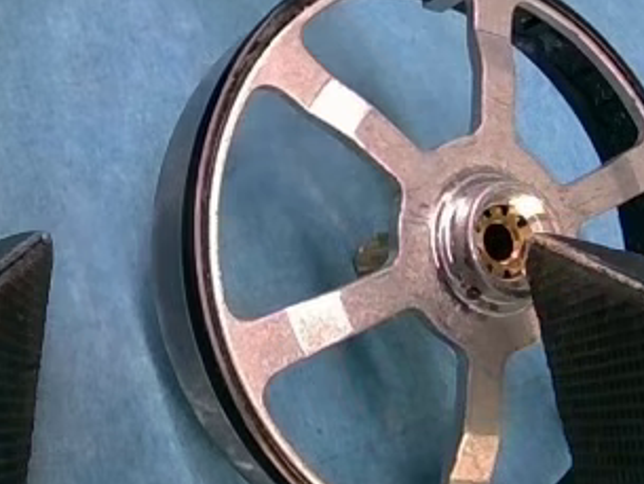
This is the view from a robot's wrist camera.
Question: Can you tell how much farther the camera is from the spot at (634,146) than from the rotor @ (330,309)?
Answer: 2.2cm.

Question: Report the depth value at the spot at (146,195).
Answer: 12.7cm.

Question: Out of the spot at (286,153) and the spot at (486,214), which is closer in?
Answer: The spot at (486,214).

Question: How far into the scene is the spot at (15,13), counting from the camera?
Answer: 13.0cm.

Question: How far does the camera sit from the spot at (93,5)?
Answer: 13.8cm.

